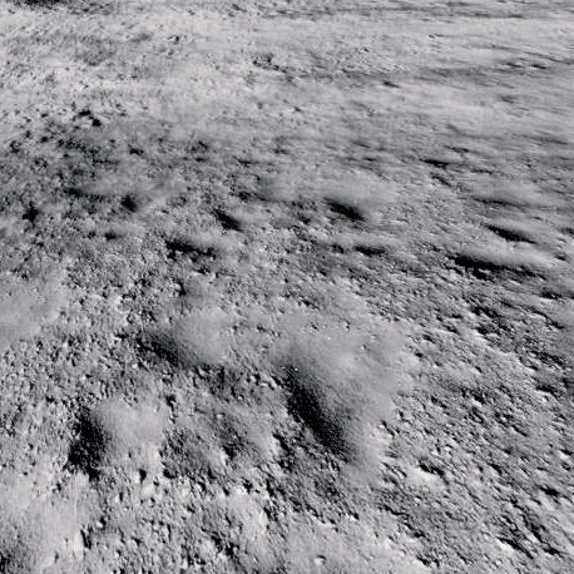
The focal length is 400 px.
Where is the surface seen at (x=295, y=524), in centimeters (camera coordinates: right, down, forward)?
(4, 160, 290)

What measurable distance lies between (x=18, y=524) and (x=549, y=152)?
10518mm

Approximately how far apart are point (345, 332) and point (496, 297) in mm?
1808

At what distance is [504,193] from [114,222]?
679cm

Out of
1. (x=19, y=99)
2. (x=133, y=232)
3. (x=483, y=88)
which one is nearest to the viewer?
(x=133, y=232)

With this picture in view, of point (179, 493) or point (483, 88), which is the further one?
point (483, 88)

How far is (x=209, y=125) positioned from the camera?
12.5 meters

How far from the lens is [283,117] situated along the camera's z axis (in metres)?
12.9

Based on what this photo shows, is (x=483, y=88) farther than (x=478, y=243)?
Yes

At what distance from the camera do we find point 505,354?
407 cm

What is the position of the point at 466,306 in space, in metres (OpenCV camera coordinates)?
(1.95, 0.19, 4.66)

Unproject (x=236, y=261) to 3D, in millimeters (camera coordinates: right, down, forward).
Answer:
(-741, -380, 5641)

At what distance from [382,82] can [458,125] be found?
20.2 feet

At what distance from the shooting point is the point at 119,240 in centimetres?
630

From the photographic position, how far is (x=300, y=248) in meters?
5.87

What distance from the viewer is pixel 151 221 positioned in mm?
6841

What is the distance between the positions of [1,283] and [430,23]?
27.6 metres

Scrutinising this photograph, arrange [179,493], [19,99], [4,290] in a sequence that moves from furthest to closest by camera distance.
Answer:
1. [19,99]
2. [4,290]
3. [179,493]

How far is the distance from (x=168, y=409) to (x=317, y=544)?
5.36 ft

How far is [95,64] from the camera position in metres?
23.0

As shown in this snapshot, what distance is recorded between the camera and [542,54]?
1703 cm

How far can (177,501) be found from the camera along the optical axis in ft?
9.91

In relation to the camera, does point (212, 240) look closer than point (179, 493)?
No
